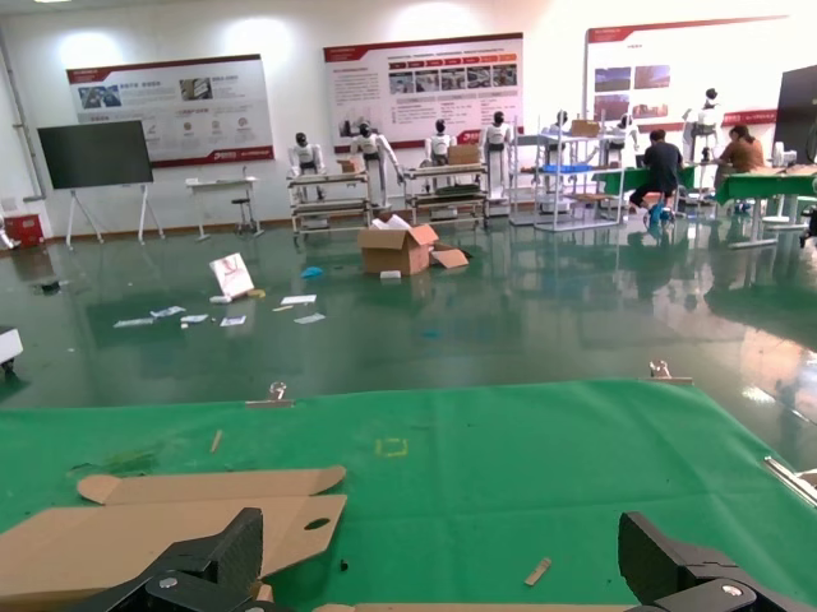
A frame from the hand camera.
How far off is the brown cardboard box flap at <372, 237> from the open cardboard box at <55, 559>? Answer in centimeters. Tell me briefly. That's roughly 404.2 centimetres.
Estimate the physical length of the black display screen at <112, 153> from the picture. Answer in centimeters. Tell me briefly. 124.1 centimetres.
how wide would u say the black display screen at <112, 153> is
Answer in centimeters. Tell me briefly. Best guess: 77.6 centimetres.
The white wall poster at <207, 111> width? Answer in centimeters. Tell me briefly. Around 130.0 centimetres, I'd say.
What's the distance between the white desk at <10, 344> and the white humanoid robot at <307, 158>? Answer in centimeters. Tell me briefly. About 487.1 centimetres.
